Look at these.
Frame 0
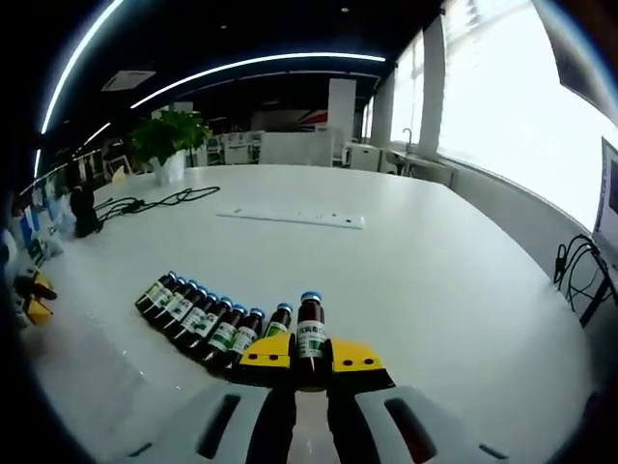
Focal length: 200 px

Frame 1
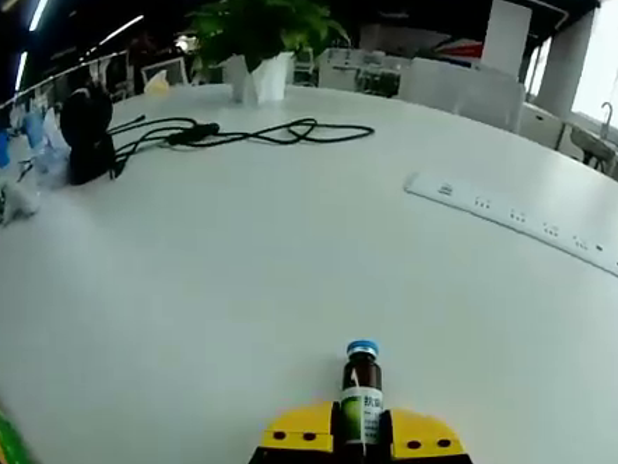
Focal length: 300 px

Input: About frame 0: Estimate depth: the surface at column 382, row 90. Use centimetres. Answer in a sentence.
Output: The depth is 385.8 cm.
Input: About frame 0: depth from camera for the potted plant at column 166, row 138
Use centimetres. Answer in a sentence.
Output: Its depth is about 54.1 cm.
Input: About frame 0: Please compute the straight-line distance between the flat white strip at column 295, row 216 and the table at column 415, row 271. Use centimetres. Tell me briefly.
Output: 24.4 cm or so.
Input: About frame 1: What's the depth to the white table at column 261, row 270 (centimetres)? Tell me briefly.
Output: Estimated at 19.7 cm.
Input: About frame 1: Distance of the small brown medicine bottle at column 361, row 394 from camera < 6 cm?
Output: Nope.
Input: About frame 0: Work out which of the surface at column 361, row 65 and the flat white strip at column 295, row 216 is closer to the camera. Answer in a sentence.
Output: I'd say the flat white strip at column 295, row 216.
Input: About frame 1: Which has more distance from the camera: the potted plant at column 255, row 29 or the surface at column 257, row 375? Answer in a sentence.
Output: The potted plant at column 255, row 29 is further.
